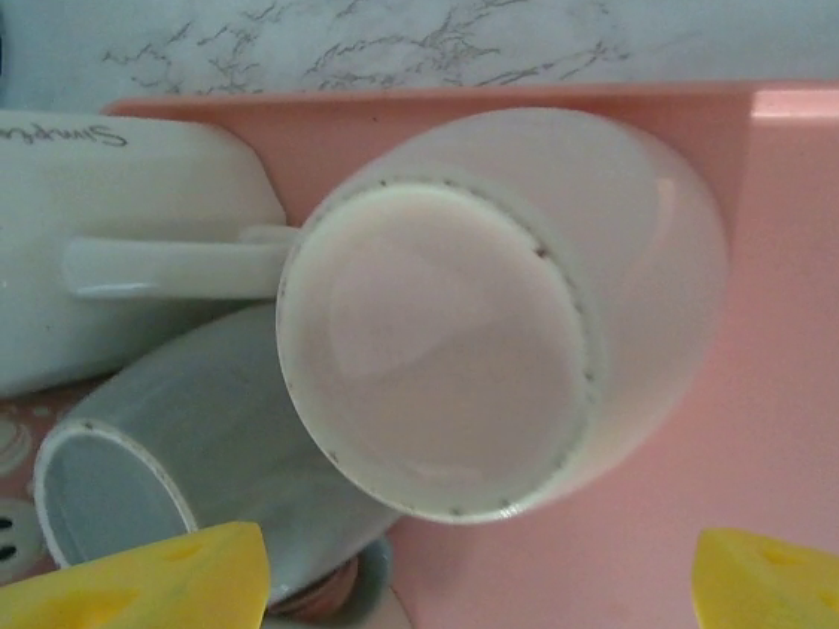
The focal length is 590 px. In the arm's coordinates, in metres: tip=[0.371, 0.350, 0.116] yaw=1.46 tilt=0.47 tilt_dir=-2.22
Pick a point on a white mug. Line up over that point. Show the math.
White mug: at (501, 295)
Where the gripper would land: (609, 390)
Offset right in the picture ≈ 0.005 m (as if seen from straight overhead; perspective puts the point's pixel left of the landing spot)
Offset up in the picture ≈ 0.043 m
Picture right, in the arm's axes = (cos(yaw), sin(yaw)) = (cos(1.46), sin(1.46)) = (0.111, 0.994)
Picture up, in the arm's axes = (-sin(yaw), cos(yaw)) = (-0.994, 0.111)
Move = offset right × picture right + offset up × picture up = 0.005 × (0.111, 0.994) + 0.043 × (-0.994, 0.111) = (-0.042, 0.010) m
Goal = tip + move = (0.371, 0.350) + (-0.042, 0.010) = (0.329, 0.360) m
Length of the move = √((-0.042)² + 0.010²) = 0.043 m
Already lined up (within 0.02 m)? 0.043 ≥ 0.02, so no
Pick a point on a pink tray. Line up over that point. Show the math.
Pink tray: at (809, 435)
Where the gripper would land: (609, 390)
Offset right in the picture ≈ 0.055 m
Offset up in the picture ≈ -0.007 m
Picture right, in the arm's axes = (cos(yaw), sin(yaw)) = (cos(1.46), sin(1.46)) = (0.111, 0.994)
Picture up, in the arm's axes = (-sin(yaw), cos(yaw)) = (-0.994, 0.111)
Move = offset right × picture right + offset up × picture up = 0.055 × (0.111, 0.994) + (-0.007) × (-0.994, 0.111) = (0.013, 0.054) m
Goal = tip + move = (0.371, 0.350) + (0.013, 0.054) = (0.384, 0.404) m
Length of the move = √(0.013² + 0.054²) = 0.056 m
Already lined up (within 0.02 m)? 0.056 ≥ 0.02, so no
